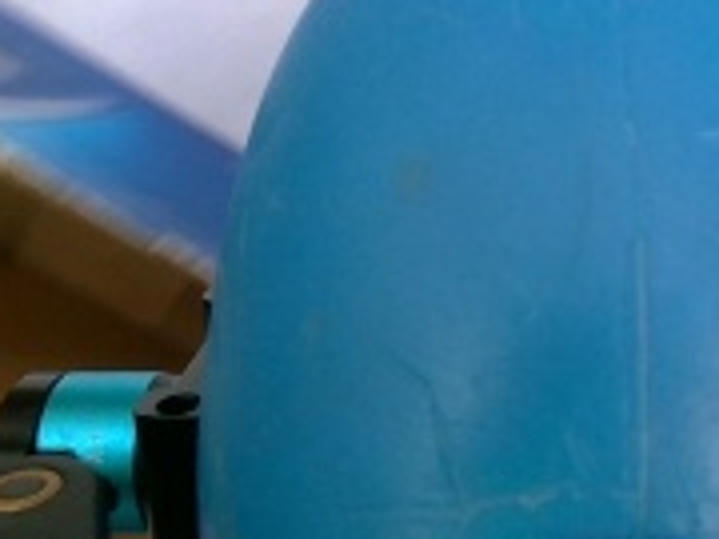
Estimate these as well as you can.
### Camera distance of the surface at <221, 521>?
That's 2.8 inches.

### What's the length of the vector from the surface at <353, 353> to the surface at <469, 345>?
Best guess: 0.3 inches.

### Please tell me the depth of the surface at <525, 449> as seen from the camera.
Looks like 2.4 inches.

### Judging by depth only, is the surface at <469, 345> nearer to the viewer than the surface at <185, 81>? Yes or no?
Yes

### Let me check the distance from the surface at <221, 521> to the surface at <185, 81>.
Somewhere around 13.1 inches.

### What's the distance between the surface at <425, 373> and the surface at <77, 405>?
Approximately 1.8 inches.

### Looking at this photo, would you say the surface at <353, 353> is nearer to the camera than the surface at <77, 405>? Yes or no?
Yes

